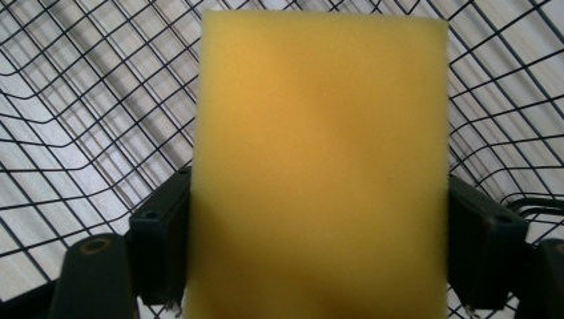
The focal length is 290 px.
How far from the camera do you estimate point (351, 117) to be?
72 mm

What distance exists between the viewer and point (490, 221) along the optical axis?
0.06m

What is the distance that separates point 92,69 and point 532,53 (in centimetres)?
20.4

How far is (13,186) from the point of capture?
4.97 inches

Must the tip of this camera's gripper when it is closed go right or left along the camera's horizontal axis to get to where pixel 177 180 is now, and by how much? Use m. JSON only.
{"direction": "left", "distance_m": 0.038}

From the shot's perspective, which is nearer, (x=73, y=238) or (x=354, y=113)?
(x=354, y=113)

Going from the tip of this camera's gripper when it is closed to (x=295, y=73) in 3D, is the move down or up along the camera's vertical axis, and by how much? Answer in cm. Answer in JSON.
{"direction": "up", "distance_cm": 2.8}

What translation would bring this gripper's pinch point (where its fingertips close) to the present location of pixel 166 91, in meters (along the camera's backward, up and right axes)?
(-0.019, 0.038, -0.061)

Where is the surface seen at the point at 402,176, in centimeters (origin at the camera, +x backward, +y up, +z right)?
(-7.2, -0.4, 3.0)

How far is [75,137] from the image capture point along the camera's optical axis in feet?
0.42

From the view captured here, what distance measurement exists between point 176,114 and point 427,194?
0.11 metres

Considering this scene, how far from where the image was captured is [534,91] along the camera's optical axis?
13.7 centimetres

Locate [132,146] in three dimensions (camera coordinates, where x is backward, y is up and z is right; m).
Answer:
(-0.130, 0.006, -0.067)

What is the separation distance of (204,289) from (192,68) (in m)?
0.10

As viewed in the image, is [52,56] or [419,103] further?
[52,56]

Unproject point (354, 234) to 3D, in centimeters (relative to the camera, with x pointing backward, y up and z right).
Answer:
(-7.2, -1.9, 1.8)

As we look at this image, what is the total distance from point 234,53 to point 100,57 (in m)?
0.10

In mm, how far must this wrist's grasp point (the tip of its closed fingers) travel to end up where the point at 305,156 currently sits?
41

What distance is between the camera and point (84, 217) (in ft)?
0.42

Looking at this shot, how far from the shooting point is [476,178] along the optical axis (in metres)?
0.13

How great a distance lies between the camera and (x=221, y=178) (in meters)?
0.07

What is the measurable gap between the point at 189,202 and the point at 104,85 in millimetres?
91

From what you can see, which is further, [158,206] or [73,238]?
[73,238]

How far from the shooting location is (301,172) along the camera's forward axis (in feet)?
0.23

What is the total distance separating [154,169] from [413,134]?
107mm
